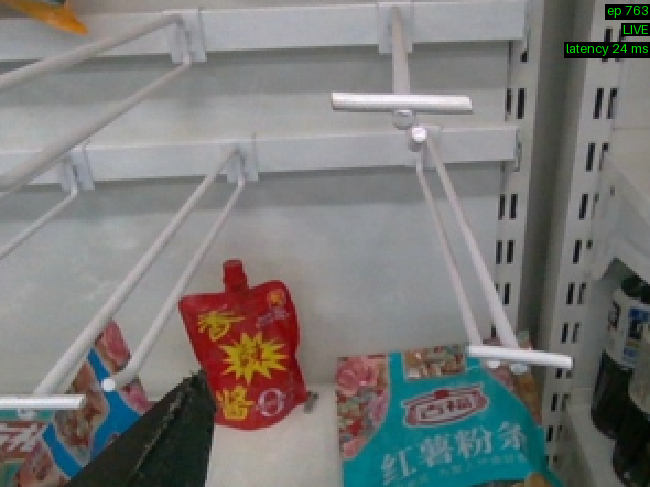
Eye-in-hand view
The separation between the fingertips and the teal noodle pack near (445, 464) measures 43.7 centimeters.
